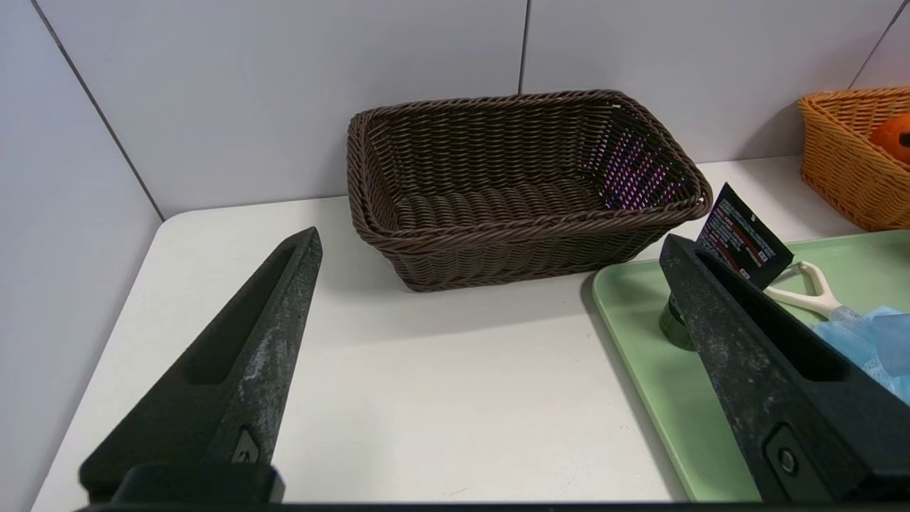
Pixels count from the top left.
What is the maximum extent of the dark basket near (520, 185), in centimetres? I'd say 29.6 cm.
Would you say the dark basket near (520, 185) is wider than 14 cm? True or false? true
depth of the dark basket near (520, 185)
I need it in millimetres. The camera is 524 mm from the dark basket near (520, 185).
